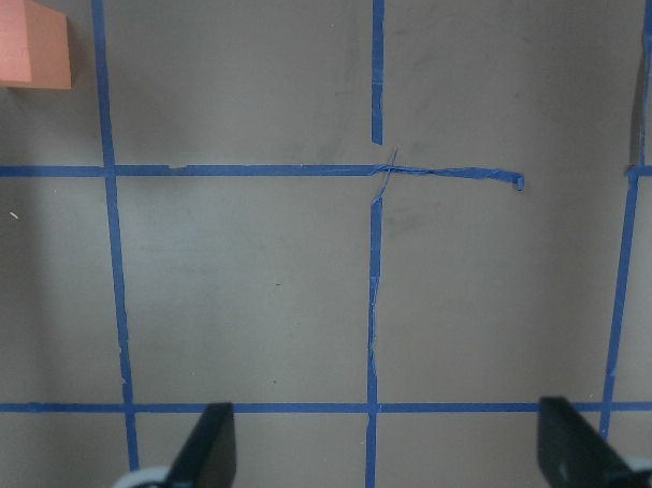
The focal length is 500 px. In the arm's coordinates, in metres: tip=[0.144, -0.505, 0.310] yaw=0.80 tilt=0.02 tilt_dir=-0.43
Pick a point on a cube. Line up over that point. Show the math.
Cube: at (34, 50)
Going straight down, the gripper lands at: (357, 249)
Gap right in the image ≈ -0.251 m
Gap up in the image ≈ 0.173 m
Image right, in the arm's axes = (cos(yaw), sin(yaw)) = (cos(0.80), sin(0.80)) = (0.697, 0.717)
Image up, in the arm's axes = (-sin(yaw), cos(yaw)) = (-0.717, 0.697)
Move = gap right × image right + gap up × image up = -0.251 × (0.697, 0.717) + 0.173 × (-0.717, 0.697) = (-0.299, -0.059) m
Target = tip + move = (0.144, -0.505) + (-0.299, -0.059) = (-0.155, -0.564) m
Distance to move = √((-0.299)² + (-0.059)²) = 0.305 m
Lined up already (within 0.02 m)? 0.305 ≥ 0.02, so no
